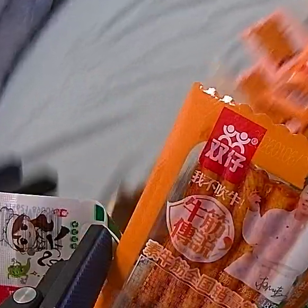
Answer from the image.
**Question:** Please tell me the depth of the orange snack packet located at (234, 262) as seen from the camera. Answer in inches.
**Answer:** ~3.3 in

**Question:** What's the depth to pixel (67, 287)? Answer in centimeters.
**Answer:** ~7.7 cm

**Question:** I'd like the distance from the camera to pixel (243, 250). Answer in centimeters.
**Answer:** ~8.4 cm

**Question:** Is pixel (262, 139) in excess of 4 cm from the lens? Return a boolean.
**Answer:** True

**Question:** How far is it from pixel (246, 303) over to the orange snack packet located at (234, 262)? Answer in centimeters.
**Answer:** ~1.3 cm

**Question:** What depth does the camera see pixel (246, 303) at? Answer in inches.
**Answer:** ~3.2 in

